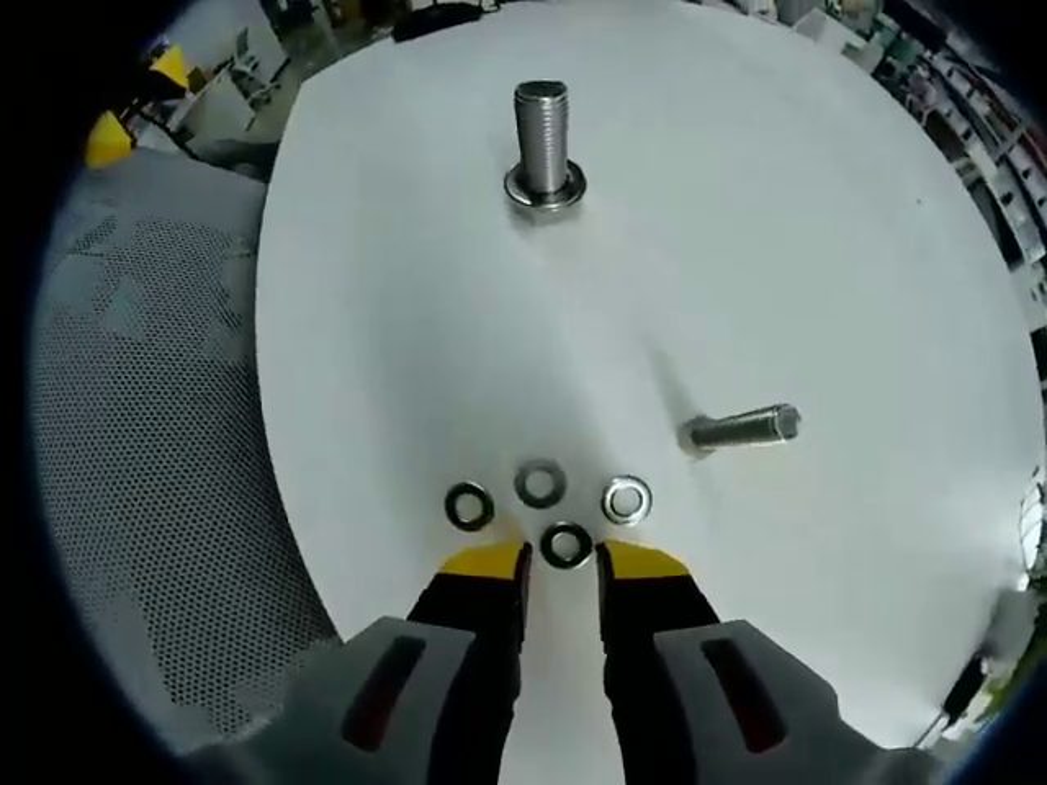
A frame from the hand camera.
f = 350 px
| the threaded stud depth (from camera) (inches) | 4.2 |
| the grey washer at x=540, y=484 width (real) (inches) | 0.8 |
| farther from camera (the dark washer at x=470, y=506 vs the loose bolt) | dark washer |
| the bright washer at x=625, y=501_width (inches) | 0.8 |
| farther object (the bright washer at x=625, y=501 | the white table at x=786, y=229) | white table |
